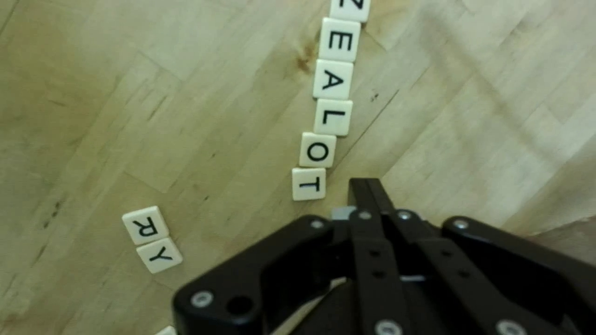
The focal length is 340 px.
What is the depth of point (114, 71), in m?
0.157
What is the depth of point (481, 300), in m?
0.077
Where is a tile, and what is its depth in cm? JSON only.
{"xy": [334, 110], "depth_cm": 17.7}
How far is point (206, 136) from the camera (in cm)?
17.4
